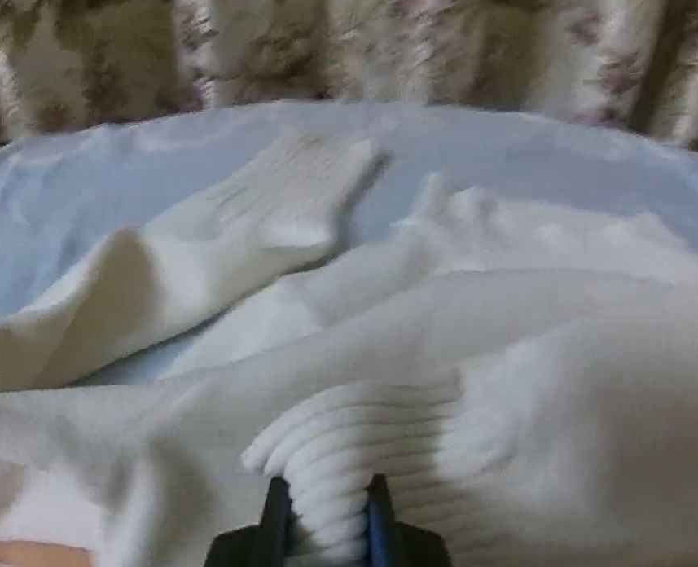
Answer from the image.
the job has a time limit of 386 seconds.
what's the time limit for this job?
386 seconds

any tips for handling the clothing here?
grip it gently and lift slowly so the knit doesn't stretch or snag.

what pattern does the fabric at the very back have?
it has a floral print on a pale background.

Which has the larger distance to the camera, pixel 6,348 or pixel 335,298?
pixel 335,298

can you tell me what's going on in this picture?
a dark two-fingered gripper is at the ribbed part of a white knit garment that's lying on a light blue cloth, with floral fabric behind it.

